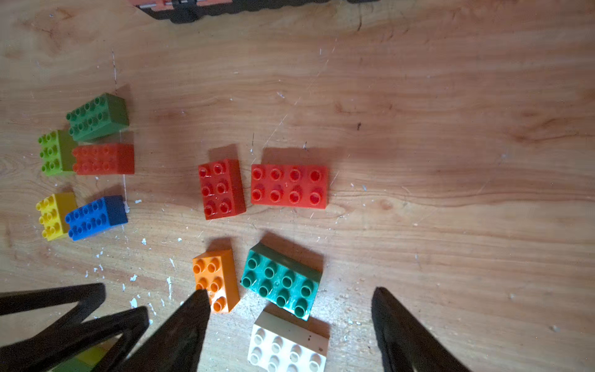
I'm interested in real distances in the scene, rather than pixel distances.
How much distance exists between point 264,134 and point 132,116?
0.562 ft

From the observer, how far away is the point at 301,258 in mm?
187

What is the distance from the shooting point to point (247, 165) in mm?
201

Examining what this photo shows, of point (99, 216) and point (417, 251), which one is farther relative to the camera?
point (99, 216)

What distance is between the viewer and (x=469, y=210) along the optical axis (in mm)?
150

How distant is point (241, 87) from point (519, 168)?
0.225m

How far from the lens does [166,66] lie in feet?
0.747

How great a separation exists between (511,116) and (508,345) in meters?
0.147

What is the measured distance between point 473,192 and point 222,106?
0.222 meters

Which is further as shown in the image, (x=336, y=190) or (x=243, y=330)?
(x=243, y=330)

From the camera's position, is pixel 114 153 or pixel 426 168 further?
pixel 114 153

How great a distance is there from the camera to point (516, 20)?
0.461 feet

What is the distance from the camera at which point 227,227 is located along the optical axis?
20.9 centimetres

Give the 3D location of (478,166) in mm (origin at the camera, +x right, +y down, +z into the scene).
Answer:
(132, -10, 148)

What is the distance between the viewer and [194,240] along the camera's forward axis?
0.724 ft

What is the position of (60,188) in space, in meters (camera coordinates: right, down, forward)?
(-0.318, 0.008, 0.285)

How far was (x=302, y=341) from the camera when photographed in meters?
0.173
